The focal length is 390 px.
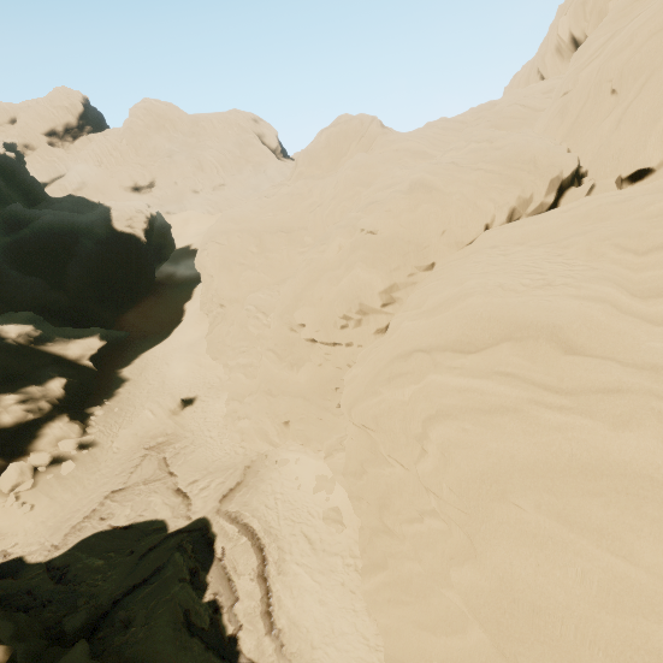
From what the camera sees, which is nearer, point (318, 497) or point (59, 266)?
point (318, 497)

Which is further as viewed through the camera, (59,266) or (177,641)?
(59,266)

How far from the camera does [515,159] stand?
590 inches

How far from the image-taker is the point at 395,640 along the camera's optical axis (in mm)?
11776

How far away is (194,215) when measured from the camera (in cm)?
7667

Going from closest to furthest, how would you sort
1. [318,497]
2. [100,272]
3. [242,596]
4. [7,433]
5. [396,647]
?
[396,647] → [242,596] → [318,497] → [7,433] → [100,272]

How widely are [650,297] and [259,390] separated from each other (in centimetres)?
1853

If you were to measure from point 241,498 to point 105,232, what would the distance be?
38.3 meters

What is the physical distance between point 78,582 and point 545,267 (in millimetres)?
20973

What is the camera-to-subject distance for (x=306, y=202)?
1079 inches

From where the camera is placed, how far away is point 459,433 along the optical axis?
28.2 feet

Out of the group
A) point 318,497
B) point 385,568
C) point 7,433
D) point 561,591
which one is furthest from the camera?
point 7,433

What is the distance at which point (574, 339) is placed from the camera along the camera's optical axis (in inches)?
330

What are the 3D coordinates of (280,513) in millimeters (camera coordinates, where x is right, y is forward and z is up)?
(-2299, 17285, -8197)

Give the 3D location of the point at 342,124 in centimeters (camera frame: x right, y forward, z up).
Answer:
(76, 2815, 1509)

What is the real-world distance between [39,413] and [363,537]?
73.1ft

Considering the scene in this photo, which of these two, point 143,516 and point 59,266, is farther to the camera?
point 59,266

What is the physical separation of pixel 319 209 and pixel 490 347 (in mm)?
18604

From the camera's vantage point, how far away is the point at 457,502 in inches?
344

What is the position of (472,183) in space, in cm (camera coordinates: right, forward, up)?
(531, 1481, 560)

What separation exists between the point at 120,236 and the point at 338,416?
38.0 metres

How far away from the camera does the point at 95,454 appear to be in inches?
914

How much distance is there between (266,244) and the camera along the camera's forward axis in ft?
92.6
